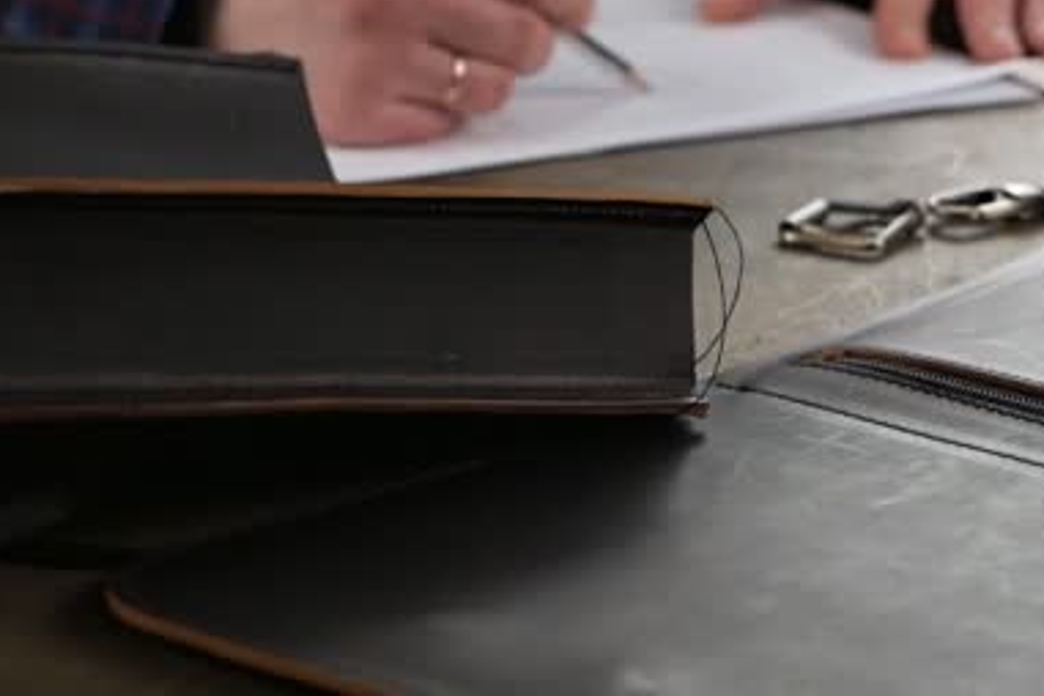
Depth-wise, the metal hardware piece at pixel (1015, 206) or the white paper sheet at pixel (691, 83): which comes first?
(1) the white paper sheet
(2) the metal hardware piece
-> 2
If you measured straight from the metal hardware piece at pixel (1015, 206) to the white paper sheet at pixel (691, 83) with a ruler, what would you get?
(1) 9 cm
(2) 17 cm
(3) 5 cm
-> 2
